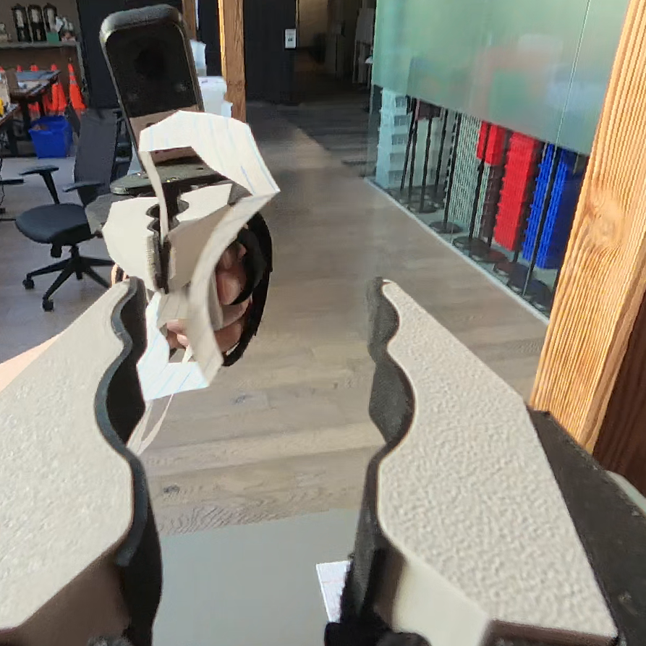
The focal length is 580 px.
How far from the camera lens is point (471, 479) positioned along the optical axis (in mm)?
82

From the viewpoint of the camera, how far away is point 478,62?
384.1cm

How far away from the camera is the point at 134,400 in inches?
4.17

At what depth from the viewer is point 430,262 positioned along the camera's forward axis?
13.814ft

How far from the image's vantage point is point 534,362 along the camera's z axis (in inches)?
121.02

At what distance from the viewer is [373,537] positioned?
0.07 meters

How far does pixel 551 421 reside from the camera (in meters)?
0.09

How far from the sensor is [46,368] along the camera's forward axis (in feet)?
0.32
